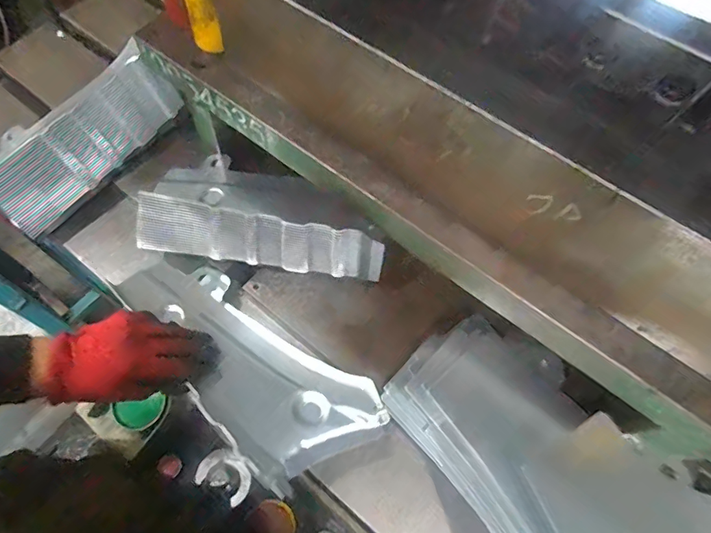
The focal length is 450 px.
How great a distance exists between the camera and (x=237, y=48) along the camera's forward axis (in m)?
0.47

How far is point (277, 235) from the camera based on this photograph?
1.596ft

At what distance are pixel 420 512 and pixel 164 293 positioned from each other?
374 millimetres

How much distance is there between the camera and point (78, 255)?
1.880 ft

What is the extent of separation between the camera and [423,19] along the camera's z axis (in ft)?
1.10

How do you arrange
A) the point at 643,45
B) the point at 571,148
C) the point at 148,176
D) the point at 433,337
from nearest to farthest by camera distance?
1. the point at 643,45
2. the point at 571,148
3. the point at 433,337
4. the point at 148,176

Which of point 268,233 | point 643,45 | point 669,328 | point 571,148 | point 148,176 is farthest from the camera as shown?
point 148,176

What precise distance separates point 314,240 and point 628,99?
0.931 ft

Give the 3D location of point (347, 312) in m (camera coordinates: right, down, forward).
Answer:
(-0.011, 0.055, 0.548)

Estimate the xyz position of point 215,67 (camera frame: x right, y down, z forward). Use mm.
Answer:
(-155, -218, 485)

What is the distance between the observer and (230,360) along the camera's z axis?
0.47 metres

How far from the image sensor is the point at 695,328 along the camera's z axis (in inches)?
14.07

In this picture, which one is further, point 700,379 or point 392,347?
point 392,347

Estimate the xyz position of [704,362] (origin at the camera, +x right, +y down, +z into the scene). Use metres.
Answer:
(0.262, 0.073, 0.372)

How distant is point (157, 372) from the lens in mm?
385

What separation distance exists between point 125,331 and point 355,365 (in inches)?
10.08

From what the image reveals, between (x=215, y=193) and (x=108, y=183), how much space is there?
19.3cm

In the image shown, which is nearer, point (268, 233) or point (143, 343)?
point (143, 343)

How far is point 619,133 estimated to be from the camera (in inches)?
12.16

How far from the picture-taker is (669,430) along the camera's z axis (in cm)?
41.1

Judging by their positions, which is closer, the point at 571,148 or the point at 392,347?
the point at 571,148

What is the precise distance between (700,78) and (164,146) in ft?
1.91

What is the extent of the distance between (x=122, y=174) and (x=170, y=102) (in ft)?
0.39
